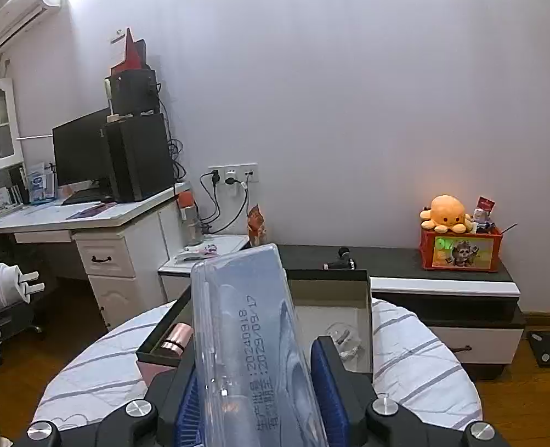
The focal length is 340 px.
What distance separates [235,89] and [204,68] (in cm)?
18.9

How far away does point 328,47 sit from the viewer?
1.273m

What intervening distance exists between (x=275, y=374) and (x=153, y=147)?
1.514 metres

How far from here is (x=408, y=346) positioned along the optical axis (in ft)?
1.335

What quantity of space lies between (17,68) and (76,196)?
4.234 ft

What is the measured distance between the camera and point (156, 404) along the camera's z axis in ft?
0.238

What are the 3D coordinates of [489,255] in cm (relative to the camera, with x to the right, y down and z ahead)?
(84.7, 10.1, 113.3)

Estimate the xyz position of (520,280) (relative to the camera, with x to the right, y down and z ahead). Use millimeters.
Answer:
(1194, 236, 1309)

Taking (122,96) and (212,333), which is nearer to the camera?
(212,333)

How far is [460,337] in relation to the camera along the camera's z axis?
1082 millimetres

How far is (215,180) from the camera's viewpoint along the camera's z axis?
160.2 cm

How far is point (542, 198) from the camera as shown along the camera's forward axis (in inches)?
46.30

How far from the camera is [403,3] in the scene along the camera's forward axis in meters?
1.113

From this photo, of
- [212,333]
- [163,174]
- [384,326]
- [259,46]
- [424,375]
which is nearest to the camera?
[212,333]

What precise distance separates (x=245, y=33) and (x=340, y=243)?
1048 millimetres

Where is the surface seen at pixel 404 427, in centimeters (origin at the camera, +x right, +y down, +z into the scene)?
(3.1, 4.6, 6.3)

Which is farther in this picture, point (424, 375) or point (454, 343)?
point (454, 343)

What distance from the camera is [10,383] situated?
1.229 m

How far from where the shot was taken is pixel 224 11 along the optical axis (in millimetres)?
1325

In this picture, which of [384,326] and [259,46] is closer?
[384,326]

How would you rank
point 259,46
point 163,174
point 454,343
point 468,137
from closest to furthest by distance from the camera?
point 454,343 < point 468,137 < point 259,46 < point 163,174

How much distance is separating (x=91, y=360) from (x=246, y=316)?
0.454 metres

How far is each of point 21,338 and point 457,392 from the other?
2311 mm
